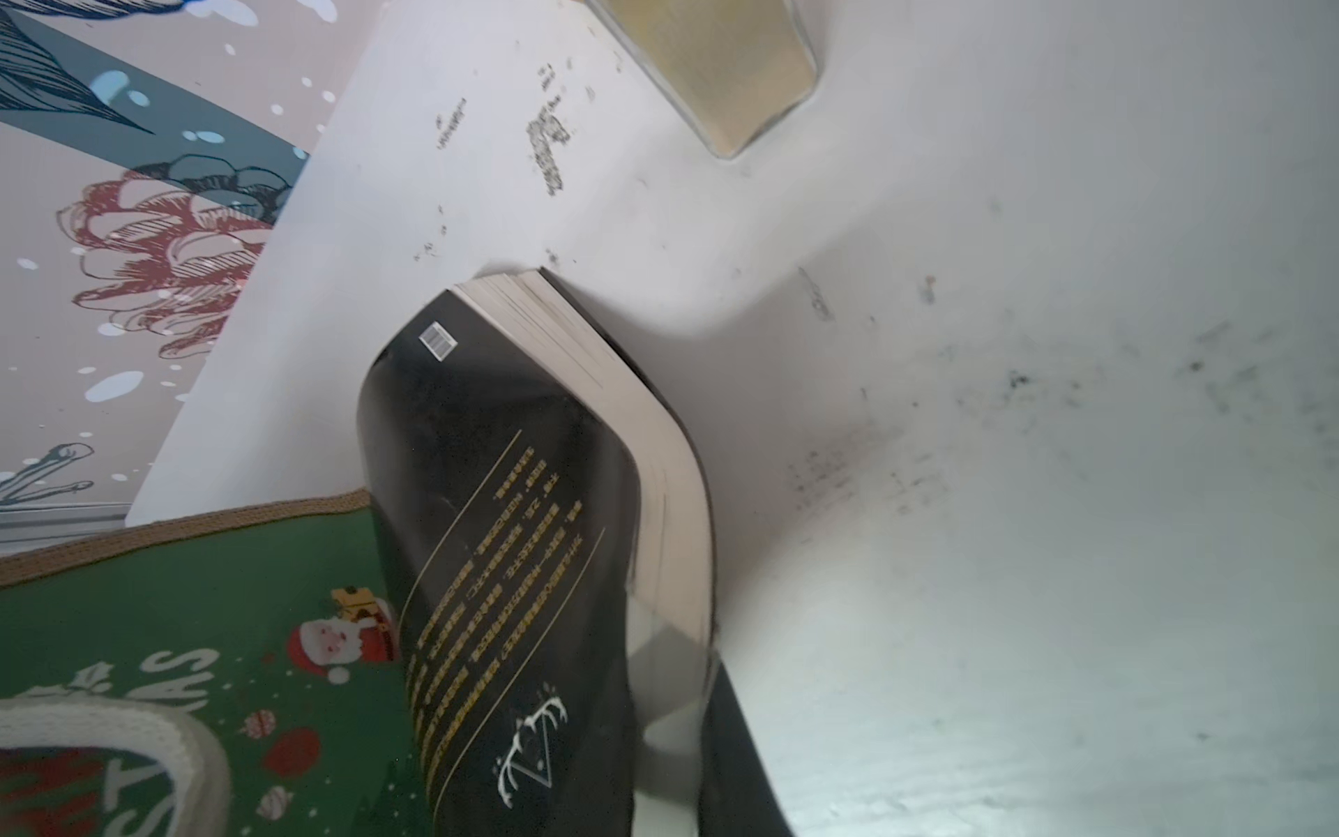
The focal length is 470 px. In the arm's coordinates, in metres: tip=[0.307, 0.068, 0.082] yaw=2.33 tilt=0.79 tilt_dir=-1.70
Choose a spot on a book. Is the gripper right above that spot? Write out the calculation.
Book: at (508, 522)
Where the gripper would land: (782, 604)
Gap right in the picture ≈ -0.066 m
Gap up in the picture ≈ 0.026 m
Picture right, in the arm's axes = (cos(yaw), sin(yaw)) = (cos(2.33), sin(2.33)) = (-0.688, 0.725)
Picture up, in the arm's axes = (-sin(yaw), cos(yaw)) = (-0.725, -0.688)
Move = gap right · picture right + gap up · picture up = -0.066 · (-0.688, 0.725) + 0.026 · (-0.725, -0.688) = (0.027, -0.066) m
Goal = tip + move = (0.307, 0.068) + (0.027, -0.066) = (0.334, 0.002) m
Distance to move = √(0.027² + (-0.066)²) = 0.071 m
Lined up (within 0.02 m)? 0.071 ≥ 0.02, so no
